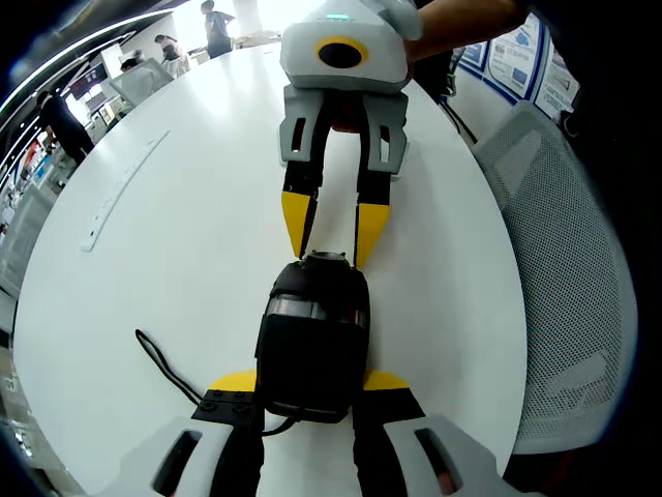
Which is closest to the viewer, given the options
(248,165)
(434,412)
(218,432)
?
(218,432)

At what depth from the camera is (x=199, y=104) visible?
1.297ft

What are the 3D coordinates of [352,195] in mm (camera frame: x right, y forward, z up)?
(33, 215, 68)

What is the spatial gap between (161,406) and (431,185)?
1.188ft

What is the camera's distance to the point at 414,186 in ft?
0.716

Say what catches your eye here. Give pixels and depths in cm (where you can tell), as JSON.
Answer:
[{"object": "grey mesh chair", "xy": [559, 260]}, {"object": "case", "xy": [312, 331], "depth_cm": 7.6}]

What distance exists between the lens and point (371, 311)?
16.4 cm

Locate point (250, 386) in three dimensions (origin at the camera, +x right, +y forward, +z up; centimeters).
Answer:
(-3.1, 8.4, -5.5)

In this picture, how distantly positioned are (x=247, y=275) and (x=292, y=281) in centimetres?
10.5

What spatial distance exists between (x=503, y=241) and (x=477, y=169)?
123 millimetres

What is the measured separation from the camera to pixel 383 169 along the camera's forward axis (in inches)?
5.29

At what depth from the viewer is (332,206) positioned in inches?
8.23

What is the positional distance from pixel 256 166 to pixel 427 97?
1.390 feet

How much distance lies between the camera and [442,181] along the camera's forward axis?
8.74 inches

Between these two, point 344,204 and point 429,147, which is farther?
point 429,147

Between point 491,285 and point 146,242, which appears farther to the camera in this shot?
point 146,242

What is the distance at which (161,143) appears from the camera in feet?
1.044

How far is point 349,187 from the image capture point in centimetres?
21.9
